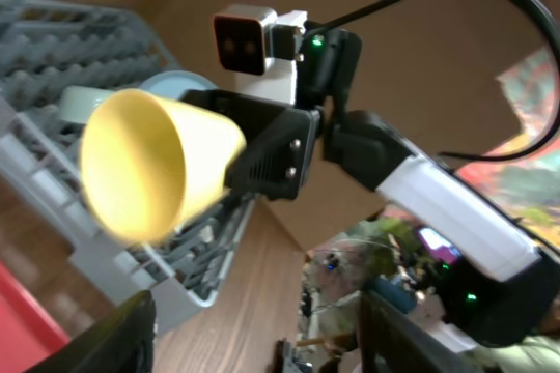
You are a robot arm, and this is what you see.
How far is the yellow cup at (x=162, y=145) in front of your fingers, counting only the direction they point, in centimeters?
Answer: 10.6 centimeters.
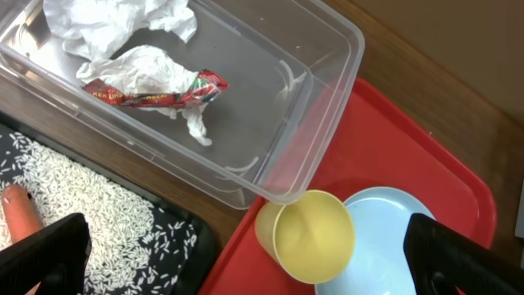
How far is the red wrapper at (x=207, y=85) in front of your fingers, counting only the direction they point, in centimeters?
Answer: 21.3 centimeters.
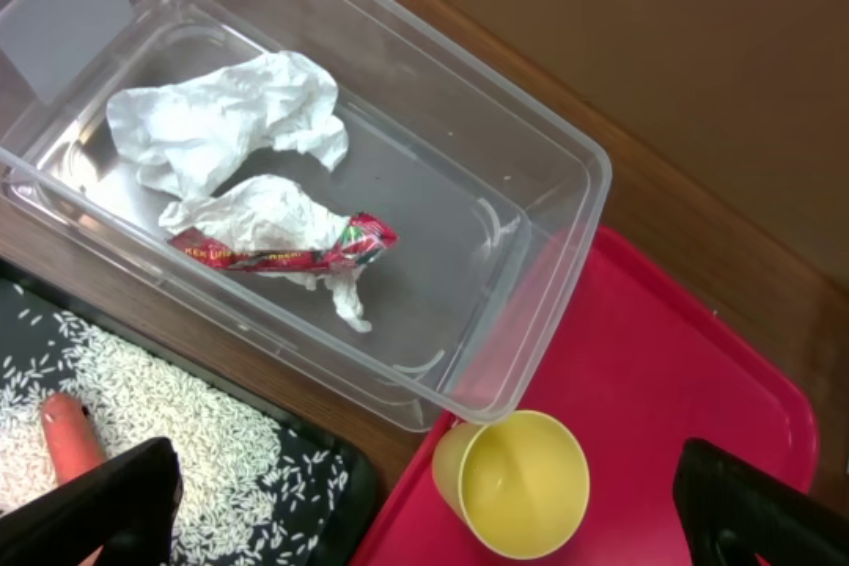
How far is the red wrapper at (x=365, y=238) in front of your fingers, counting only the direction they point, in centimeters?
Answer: 21.3 centimeters.
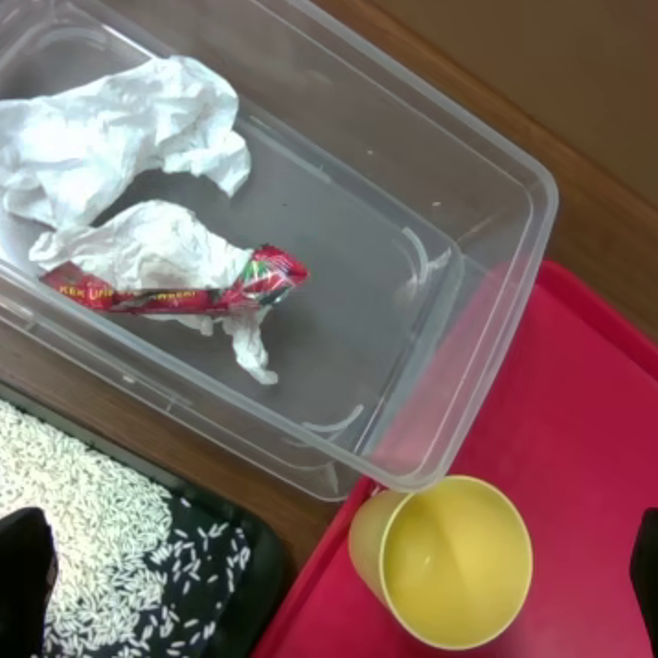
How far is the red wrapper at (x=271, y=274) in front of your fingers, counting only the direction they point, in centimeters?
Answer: 21.3 centimeters.
